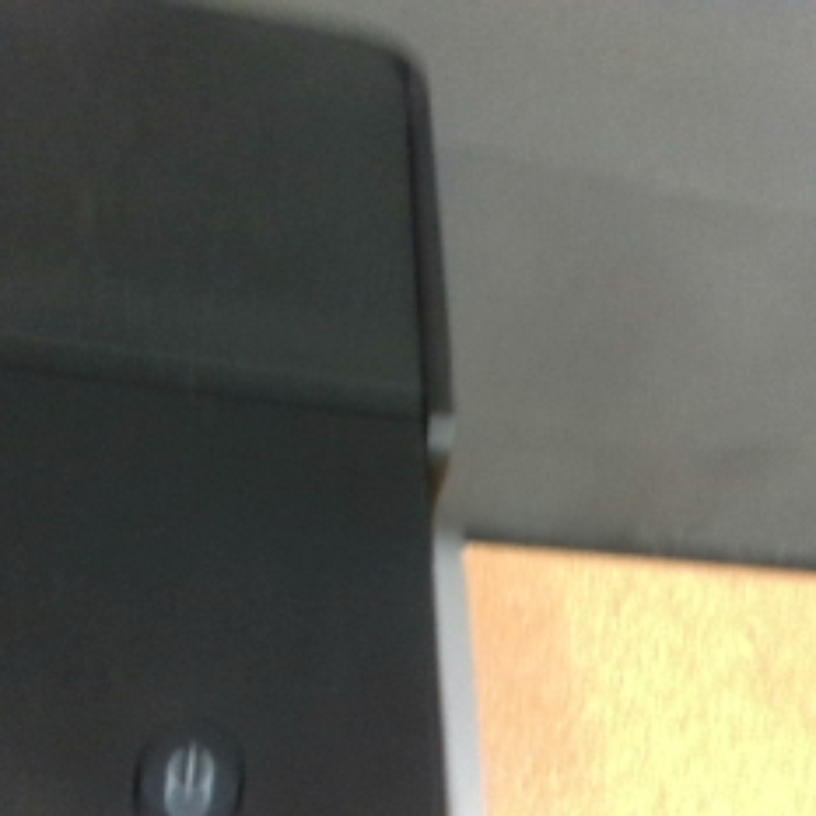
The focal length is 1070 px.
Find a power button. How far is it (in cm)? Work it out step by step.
Position in the image: (190, 768)
Edge pixels: (138, 779), (239, 779)
Size in the image = 239 - 138 = 101 px
Real size ≈ 1.2 cm
Distance from the camera = focal length · real size / size in the image = 1070 · 1.2 / 101 = 12.7 cm
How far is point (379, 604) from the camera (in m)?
0.15
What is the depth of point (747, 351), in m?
0.53
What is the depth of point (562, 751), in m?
0.49
